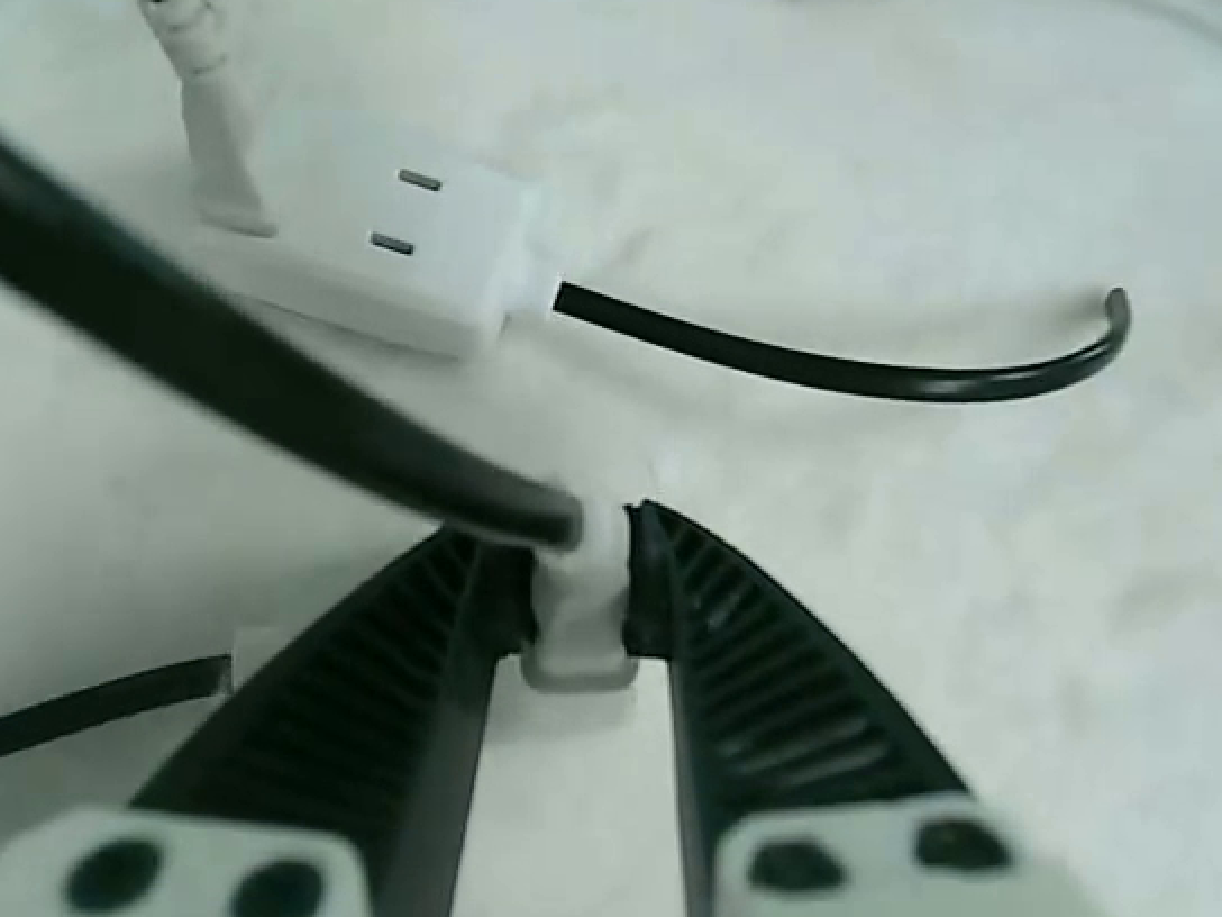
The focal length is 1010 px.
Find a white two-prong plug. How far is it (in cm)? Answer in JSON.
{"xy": [580, 621], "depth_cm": 12.2}
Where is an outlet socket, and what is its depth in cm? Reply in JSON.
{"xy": [389, 243], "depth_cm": 15.0}
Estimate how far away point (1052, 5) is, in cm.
19.6
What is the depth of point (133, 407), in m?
0.147
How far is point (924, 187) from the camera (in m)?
0.179
